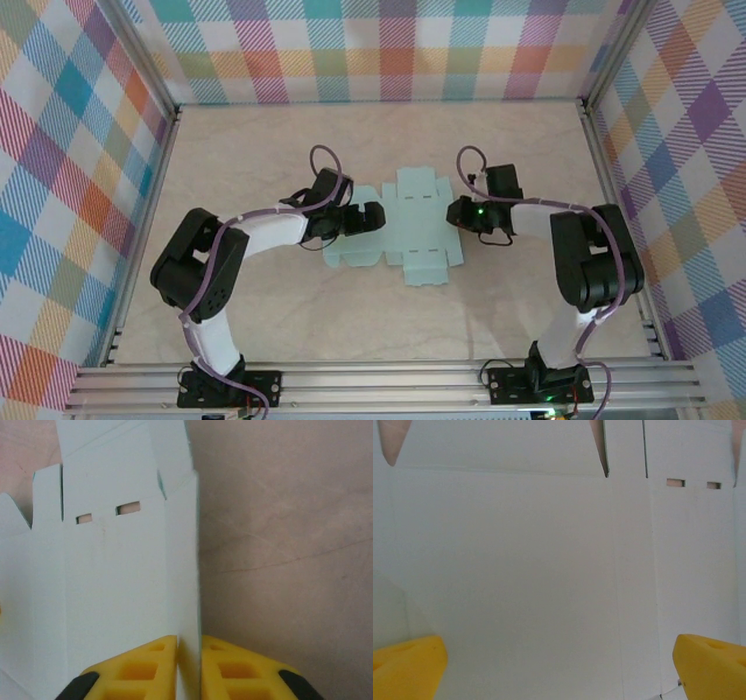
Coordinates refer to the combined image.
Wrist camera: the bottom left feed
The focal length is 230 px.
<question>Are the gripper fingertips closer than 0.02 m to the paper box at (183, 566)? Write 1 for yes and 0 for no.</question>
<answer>0</answer>
